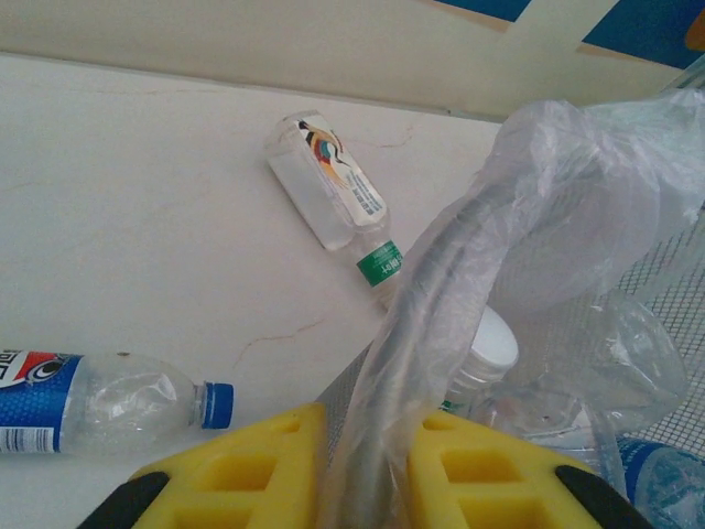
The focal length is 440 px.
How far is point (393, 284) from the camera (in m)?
0.399
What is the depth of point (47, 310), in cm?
30.9
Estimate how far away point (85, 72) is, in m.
0.410
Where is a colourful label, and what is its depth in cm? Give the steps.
Position in the image: (35, 379)
Edge pixels: (40, 353), (40, 452)
Size in the image = 452 - 353 = 99 px
Actual size ≈ 5.5 cm
Distance from the camera = focal length * actual size / size in the image = 440 * 5.5 / 99 = 24.4 cm
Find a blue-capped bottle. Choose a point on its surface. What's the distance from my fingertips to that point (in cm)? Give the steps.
Where the fingertips would meet: pixel (360, 425), depth ≈ 9.4 cm
Blue-capped bottle: pixel (116, 402), depth ≈ 25.9 cm
Ahead = object depth - fingertip depth = 25.9 - 9.4 = 16.5 cm
Right of the fingertips ≈ -14.5 cm
Down from the fingertips ≈ 4.9 cm
Straight-line distance = sqrt(ahead^2 + right^2 + down^2) = sqrt(16.5^2 + (-14.5)^2 + 4.9^2) = 22.5 cm
